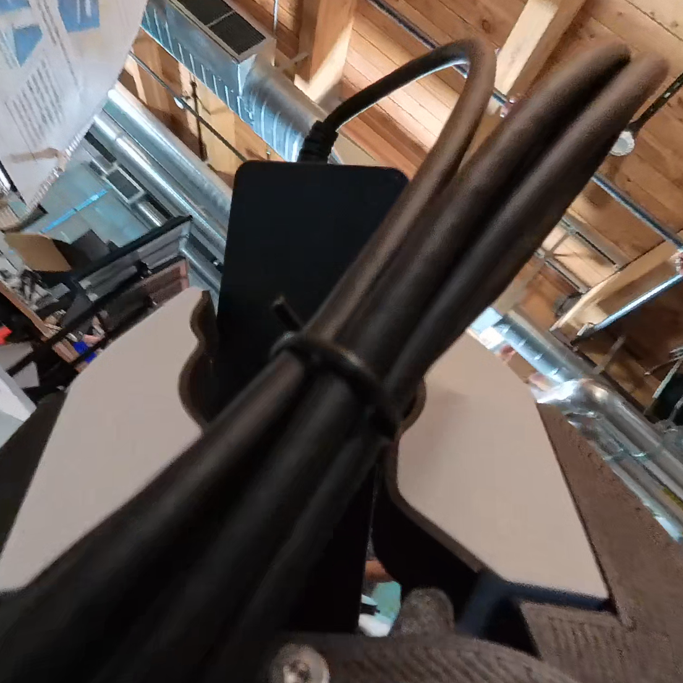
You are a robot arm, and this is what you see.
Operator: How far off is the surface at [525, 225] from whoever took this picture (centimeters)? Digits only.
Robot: 6.6
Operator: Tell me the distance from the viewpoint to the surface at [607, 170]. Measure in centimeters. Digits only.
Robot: 284.2
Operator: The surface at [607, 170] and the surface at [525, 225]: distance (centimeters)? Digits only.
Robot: 325.5
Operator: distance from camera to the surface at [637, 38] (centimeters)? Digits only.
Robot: 233.7
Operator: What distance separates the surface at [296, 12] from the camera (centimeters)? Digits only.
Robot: 361.5
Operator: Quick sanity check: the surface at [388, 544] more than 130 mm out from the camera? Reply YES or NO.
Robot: NO
